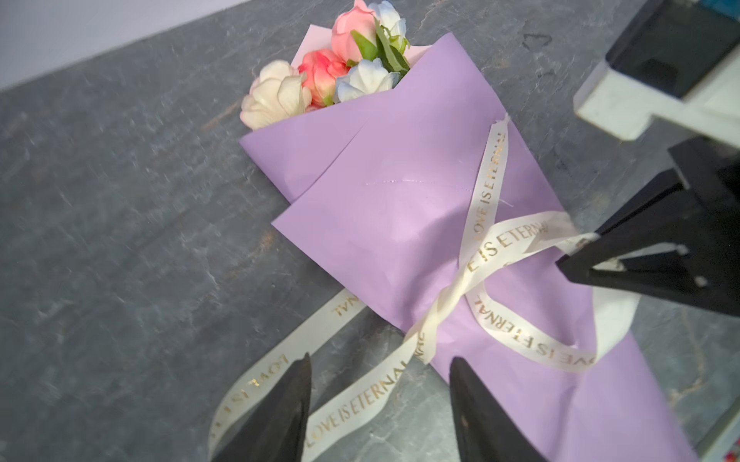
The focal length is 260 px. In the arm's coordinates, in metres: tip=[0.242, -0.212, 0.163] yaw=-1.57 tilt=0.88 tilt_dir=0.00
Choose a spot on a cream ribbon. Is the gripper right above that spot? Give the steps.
Cream ribbon: pixel (351, 403)
Going straight down, the gripper lands at: (371, 361)
Error right in the image ≈ -0.016 m
Error up in the image ≈ -0.030 m
Image right, in the arm's axes = (cos(yaw), sin(yaw)) = (cos(-1.57), sin(-1.57)) = (0.001, -1.000)
Image up, in the arm's axes = (-sin(yaw), cos(yaw)) = (1.000, 0.001)
Move = error right · image right + error up · image up = -0.016 · (0.001, -1.000) + (-0.030) · (1.000, 0.001) = (-0.030, 0.016) m
Goal = tip + move = (0.242, -0.212) + (-0.030, 0.016) = (0.212, -0.196) m
Length of the move = √((-0.030)² + 0.016²) = 0.034 m
Lined up (within 0.02 m)? 0.034 ≥ 0.02, so no
